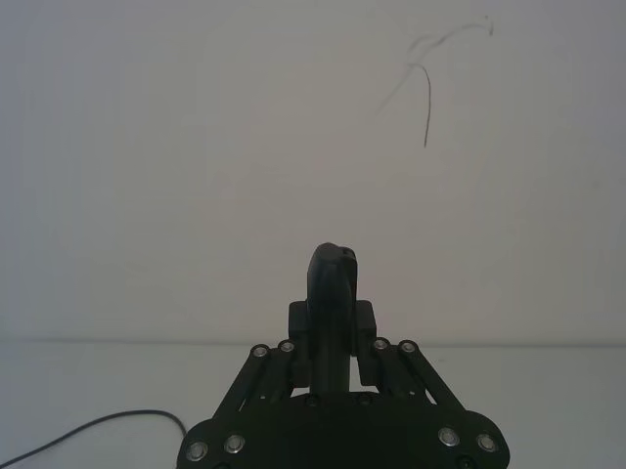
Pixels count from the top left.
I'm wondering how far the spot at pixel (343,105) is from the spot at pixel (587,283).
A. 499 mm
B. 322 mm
A. 499 mm
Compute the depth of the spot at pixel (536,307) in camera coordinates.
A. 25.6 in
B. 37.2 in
A. 25.6 in
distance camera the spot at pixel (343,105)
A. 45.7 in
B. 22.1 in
B. 22.1 in
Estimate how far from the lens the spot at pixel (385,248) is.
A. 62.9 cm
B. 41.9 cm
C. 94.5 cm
A. 62.9 cm
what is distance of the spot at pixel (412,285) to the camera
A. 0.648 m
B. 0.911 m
A. 0.648 m
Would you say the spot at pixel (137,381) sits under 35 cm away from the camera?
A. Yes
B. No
B. No
